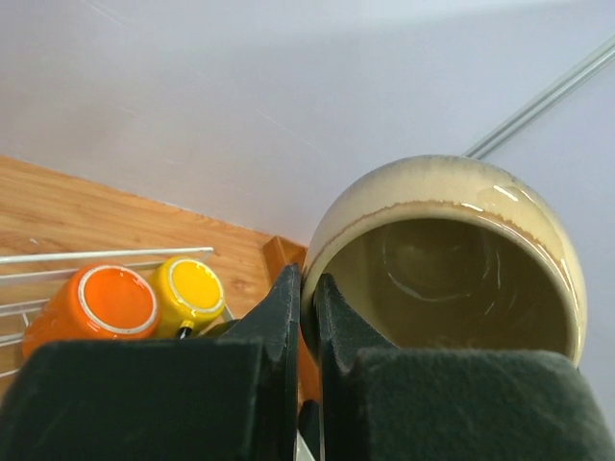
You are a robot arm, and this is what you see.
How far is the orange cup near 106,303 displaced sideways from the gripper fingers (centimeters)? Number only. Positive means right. -17
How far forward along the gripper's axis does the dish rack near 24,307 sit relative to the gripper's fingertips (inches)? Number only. 3
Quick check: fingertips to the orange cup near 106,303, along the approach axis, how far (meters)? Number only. 0.07
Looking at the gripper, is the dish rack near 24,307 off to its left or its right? left
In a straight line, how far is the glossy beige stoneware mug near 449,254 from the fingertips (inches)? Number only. 3
